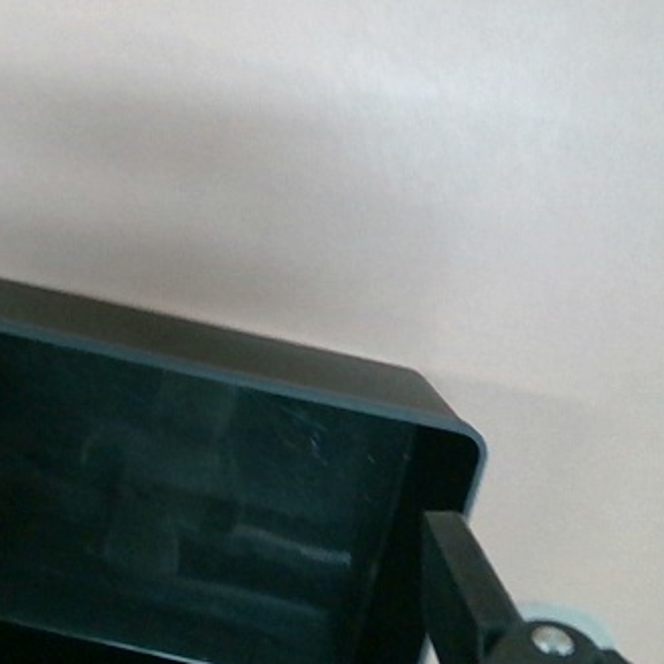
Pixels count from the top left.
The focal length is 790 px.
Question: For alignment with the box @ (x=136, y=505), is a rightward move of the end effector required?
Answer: no

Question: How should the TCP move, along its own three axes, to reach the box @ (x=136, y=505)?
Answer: left 2.0in, down 5.1in, forward 11.4in

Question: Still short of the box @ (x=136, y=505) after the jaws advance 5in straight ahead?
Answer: yes

